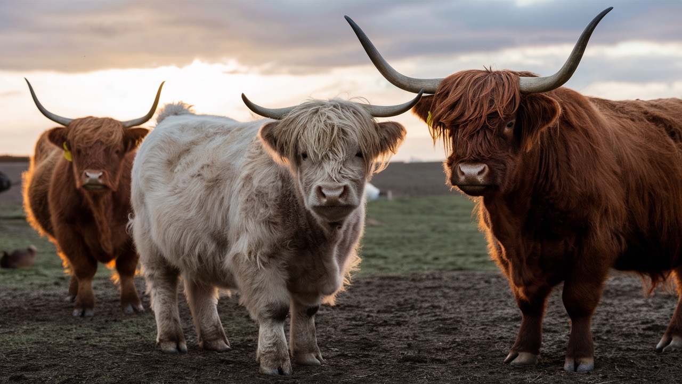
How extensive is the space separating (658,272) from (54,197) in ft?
16.3

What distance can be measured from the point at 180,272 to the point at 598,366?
2587mm

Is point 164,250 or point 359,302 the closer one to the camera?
point 164,250

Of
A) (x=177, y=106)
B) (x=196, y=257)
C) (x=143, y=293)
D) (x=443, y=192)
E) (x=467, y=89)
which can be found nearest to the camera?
(x=467, y=89)

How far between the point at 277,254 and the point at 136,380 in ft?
3.32

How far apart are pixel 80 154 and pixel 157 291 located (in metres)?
1.96

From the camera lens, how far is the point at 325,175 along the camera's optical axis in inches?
128

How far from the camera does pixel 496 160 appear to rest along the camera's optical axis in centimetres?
321

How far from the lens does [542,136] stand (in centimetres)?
350

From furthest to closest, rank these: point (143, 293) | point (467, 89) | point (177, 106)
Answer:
point (143, 293) > point (177, 106) > point (467, 89)

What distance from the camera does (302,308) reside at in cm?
387

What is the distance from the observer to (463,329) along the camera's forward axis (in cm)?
477

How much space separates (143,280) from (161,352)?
3.67m

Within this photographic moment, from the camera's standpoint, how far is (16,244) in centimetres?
1079

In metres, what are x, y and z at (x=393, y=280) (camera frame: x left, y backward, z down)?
(-0.58, -7.23, 0.98)

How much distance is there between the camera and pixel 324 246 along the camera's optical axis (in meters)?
3.59

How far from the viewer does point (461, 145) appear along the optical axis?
128 inches

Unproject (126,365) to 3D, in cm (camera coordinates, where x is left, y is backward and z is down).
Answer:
(125, -383, 101)

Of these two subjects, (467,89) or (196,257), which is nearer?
(467,89)

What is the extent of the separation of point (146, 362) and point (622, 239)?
2.81 meters

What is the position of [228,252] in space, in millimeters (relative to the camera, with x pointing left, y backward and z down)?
(638, -3707, 342)

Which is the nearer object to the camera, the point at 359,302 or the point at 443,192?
the point at 359,302

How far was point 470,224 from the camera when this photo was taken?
48.1ft
